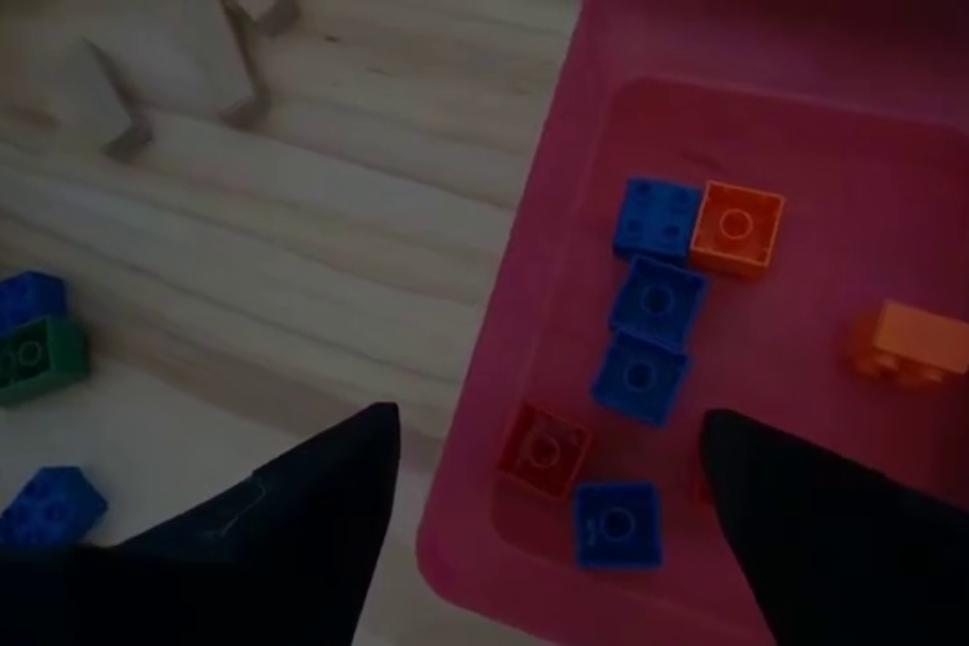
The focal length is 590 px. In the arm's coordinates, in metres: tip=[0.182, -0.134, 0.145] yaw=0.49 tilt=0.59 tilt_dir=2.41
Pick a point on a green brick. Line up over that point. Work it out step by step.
Green brick: pixel (17, 366)
Spot straight below the gripper: (605, 432)
Gap right in the image ≈ -0.302 m
Gap up in the image ≈ 0.032 m
Image right, in the arm's axes = (cos(yaw), sin(yaw)) = (cos(0.49), sin(0.49)) = (0.882, 0.471)
Image up, in the arm's axes = (-sin(yaw), cos(yaw)) = (-0.471, 0.882)
Move = gap right * image right + gap up * image up = -0.302 * (0.882, 0.471) + 0.032 * (-0.471, 0.882) = (-0.281, -0.114) m
Target = tip + move = (0.182, -0.134) + (-0.281, -0.114) = (-0.099, -0.248) m
Length of the move = sqrt((-0.281)^2 + (-0.114)^2) = 0.303 m
Lined up before moving (within 0.02 m)? 0.303 >= 0.02, so no
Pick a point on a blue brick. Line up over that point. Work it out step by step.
Blue brick: pixel (614, 505)
Spot straight below the gripper: (605, 432)
Gap right in the image ≈ 0.004 m
Gap up in the image ≈ -0.028 m
Image right, in the arm's axes = (cos(yaw), sin(yaw)) = (cos(0.49), sin(0.49)) = (0.882, 0.471)
Image up, in the arm's axes = (-sin(yaw), cos(yaw)) = (-0.471, 0.882)
Move = gap right * image right + gap up * image up = 0.004 * (0.882, 0.471) + (-0.028) * (-0.471, 0.882) = (0.017, -0.023) m
Target = tip + move = (0.182, -0.134) + (0.017, -0.023) = (0.199, -0.157) m
Length of the move = sqrt(0.017^2 + (-0.023)^2) = 0.029 m
Lined up before moving (within 0.02 m)? 0.029 >= 0.02, so no
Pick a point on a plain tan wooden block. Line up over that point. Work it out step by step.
Plain tan wooden block: pixel (99, 119)
Spot straight below the gripper: (605, 432)
Gap right in the image ≈ -0.282 m
Gap up in the image ≈ 0.175 m
Image right, in the arm's axes = (cos(yaw), sin(yaw)) = (cos(0.49), sin(0.49)) = (0.882, 0.471)
Image up, in the arm's axes = (-sin(yaw), cos(yaw)) = (-0.471, 0.882)
Move = gap right * image right + gap up * image up = -0.282 * (0.882, 0.471) + 0.175 * (-0.471, 0.882) = (-0.331, 0.022) m
Target = tip + move = (0.182, -0.134) + (-0.331, 0.022) = (-0.149, -0.112) m
Length of the move = sqrt((-0.331)^2 + 0.022^2) = 0.332 m
Lined up before moving (within 0.02 m)? 0.332 >= 0.02, so no
